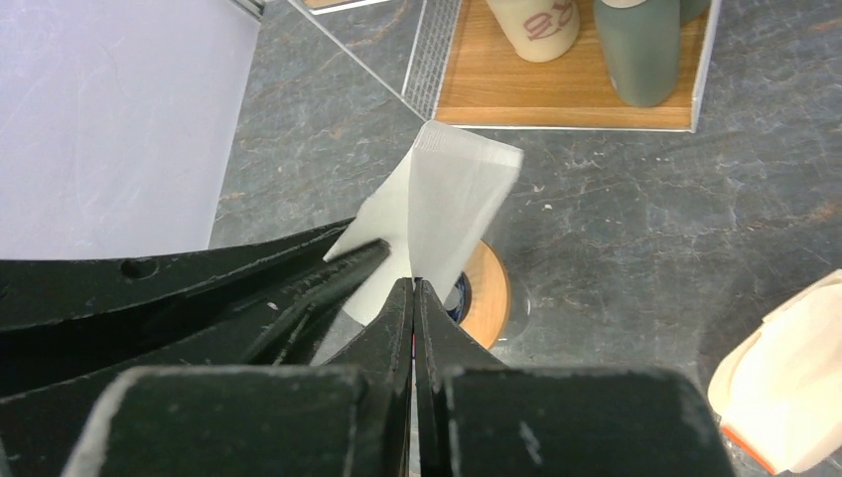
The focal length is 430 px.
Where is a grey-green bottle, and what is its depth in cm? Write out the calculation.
Pixel: (638, 25)
Edge pixels: (604, 53), (678, 53)
Size in pixels = 678 - 604 = 74 px
Physical size: about 6.0 cm
Depth = focal length * physical size / size in pixels = 430 * 6.0 / 74 = 34.9 cm
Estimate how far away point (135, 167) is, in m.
0.722
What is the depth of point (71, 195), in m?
0.655
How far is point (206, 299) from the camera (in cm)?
13.0
